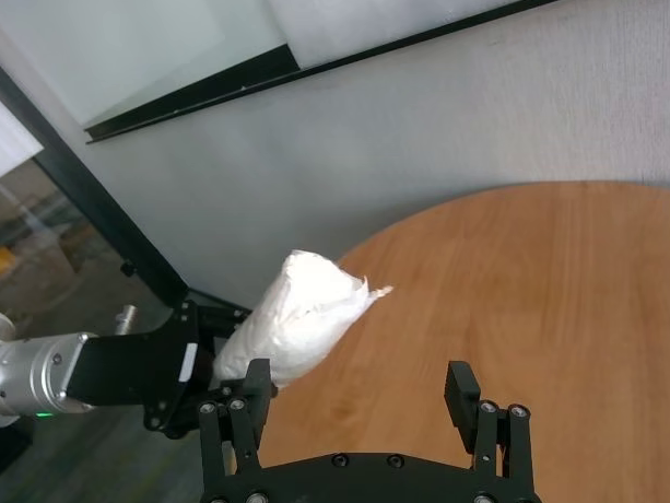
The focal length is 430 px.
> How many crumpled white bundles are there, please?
Just one
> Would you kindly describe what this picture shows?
A robot arm on the left holds a crumpled white bundle near the edge of a rounded wooden surface, with another black gripper in the foreground and a grey wall behind.
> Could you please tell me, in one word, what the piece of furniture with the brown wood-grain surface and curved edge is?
Table
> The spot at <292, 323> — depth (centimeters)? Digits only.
21.8
